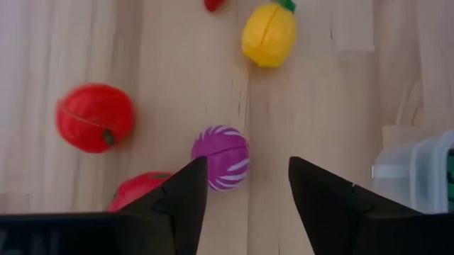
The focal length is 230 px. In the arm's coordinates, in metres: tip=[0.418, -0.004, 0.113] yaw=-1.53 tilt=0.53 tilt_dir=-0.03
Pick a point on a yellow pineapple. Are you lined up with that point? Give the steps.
Yellow pineapple: at (269, 33)
Spot straight below the gripper: (238, 170)
Gap right in the picture ~ 0.027 m
Gap up in the picture ~ 0.114 m
Picture right, in the arm's axes = (cos(yaw), sin(yaw)) = (cos(-1.53), sin(-1.53)) = (0.041, -0.999)
Picture up, in the arm's axes = (-sin(yaw), cos(yaw)) = (0.999, 0.041)
Move = gap right * picture right + gap up * picture up = 0.027 * (0.041, -0.999) + 0.114 * (0.999, 0.041) = (0.115, -0.022) m
Goal = tip + move = (0.418, -0.004) + (0.115, -0.022) = (0.533, -0.026) m
Length of the move = sqrt(0.115**2 + (-0.022)**2) = 0.117 m
Lined up (within 0.02 m)? 0.117 >= 0.02, so no
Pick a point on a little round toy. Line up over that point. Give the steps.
Little round toy: at (220, 156)
Spot straight below the gripper: (238, 170)
Gap right in the picture ~ -0.015 m
Gap up in the picture ~ 0.012 m
Picture right, in the arm's axes = (cos(yaw), sin(yaw)) = (cos(-1.53), sin(-1.53)) = (0.041, -0.999)
Picture up, in the arm's axes = (-sin(yaw), cos(yaw)) = (0.999, 0.041)
Move = gap right * picture right + gap up * picture up = -0.015 * (0.041, -0.999) + 0.012 * (0.999, 0.041) = (0.011, 0.015) m
Goal = tip + move = (0.418, -0.004) + (0.011, 0.015) = (0.429, 0.011) m
Length of the move = sqrt(0.011**2 + 0.015**2) = 0.019 m
Lined up before the move (within 0.02 m)? 0.019 < 0.02, so yes
